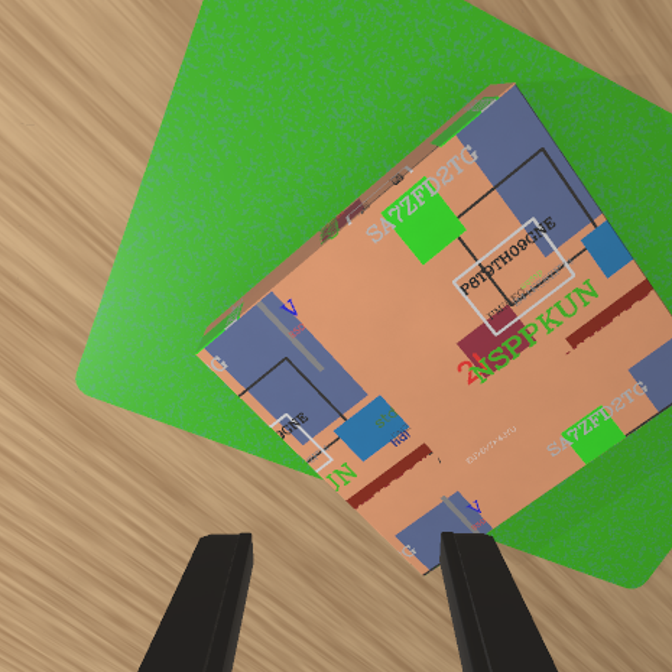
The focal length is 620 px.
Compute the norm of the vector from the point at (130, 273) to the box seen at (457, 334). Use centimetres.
Roughly 20.7 centimetres.
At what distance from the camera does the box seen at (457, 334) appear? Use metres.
Depth: 0.365 metres.
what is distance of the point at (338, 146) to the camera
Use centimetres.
Around 37.2 centimetres.
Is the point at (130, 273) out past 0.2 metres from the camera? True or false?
true
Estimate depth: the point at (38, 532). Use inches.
Approximately 18.2 inches.
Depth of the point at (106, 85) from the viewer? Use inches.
14.1 inches or so.
